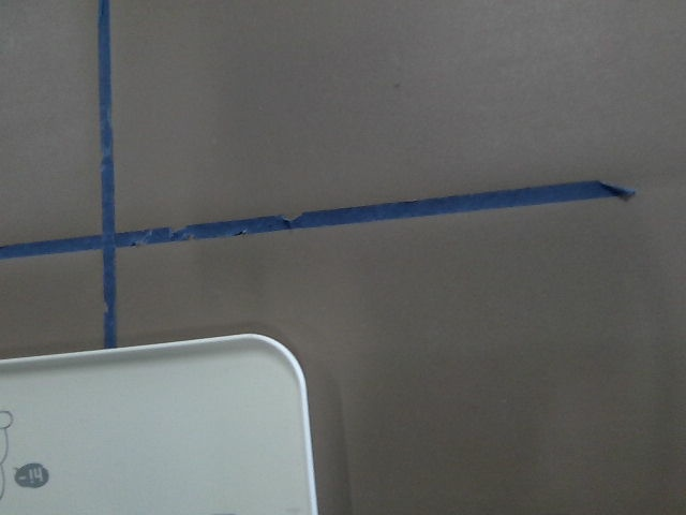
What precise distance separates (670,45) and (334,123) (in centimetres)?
18.9

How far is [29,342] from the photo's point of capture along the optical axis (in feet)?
1.150

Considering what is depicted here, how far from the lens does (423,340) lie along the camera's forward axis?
0.935 ft

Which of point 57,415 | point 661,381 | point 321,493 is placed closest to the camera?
point 661,381

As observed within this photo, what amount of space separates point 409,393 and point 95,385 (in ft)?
0.686

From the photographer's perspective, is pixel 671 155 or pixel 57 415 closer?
pixel 671 155

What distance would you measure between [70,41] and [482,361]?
1.187 feet

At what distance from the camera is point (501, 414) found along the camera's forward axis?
0.892ft

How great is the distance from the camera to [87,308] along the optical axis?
341mm

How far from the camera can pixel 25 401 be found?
13.53 inches

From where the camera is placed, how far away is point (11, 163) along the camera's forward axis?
1.203 feet

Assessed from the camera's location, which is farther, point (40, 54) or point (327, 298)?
point (40, 54)

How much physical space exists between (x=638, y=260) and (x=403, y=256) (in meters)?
0.124

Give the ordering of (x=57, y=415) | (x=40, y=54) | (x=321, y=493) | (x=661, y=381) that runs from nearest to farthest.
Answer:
(x=661, y=381) < (x=321, y=493) < (x=57, y=415) < (x=40, y=54)

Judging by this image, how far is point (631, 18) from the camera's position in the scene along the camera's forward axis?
0.890ft

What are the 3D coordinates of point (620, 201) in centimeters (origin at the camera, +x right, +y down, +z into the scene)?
(14.8, -2.9, 26.6)

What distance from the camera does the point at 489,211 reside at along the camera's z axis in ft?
0.924

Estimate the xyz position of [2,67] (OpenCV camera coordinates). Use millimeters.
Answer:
(-261, -144, 376)

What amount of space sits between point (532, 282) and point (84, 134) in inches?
12.43

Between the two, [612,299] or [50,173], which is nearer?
[612,299]

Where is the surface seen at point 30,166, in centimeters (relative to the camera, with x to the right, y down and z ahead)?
(-23.0, -6.5, 36.2)

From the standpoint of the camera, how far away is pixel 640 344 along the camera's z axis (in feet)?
0.847

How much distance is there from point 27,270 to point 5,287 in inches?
0.87
